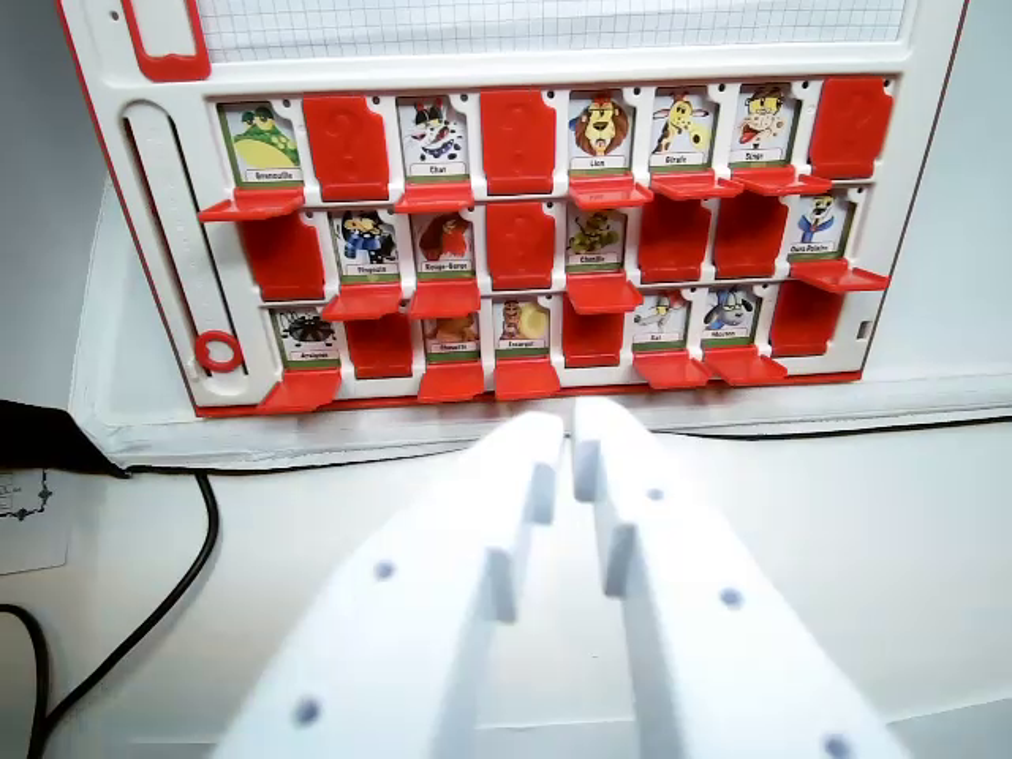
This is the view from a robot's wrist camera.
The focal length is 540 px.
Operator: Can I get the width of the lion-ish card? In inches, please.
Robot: 0.9 inches
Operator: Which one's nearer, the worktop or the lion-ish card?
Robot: the lion-ish card
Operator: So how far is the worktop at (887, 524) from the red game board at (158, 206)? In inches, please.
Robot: 13.8 inches
